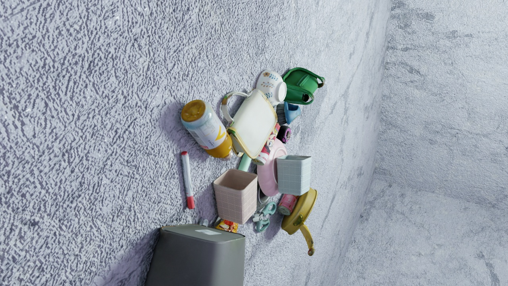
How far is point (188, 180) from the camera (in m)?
0.796
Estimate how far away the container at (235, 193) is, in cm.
94.6
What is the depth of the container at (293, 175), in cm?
112.9
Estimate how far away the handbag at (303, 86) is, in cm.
115.8
